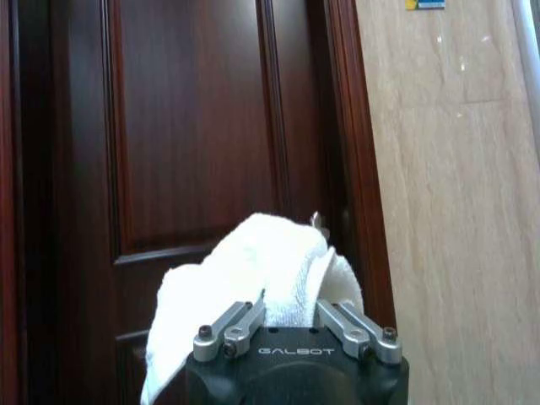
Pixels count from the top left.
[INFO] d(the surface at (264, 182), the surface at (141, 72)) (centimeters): 37.5
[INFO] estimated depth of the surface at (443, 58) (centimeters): 72.9
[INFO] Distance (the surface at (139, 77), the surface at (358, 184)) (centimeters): 57.6
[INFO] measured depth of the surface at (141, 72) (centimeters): 69.3
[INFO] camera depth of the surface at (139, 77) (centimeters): 69.1
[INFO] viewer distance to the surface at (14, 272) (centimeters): 51.3
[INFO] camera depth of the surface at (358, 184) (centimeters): 64.1
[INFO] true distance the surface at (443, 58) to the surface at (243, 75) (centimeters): 53.5
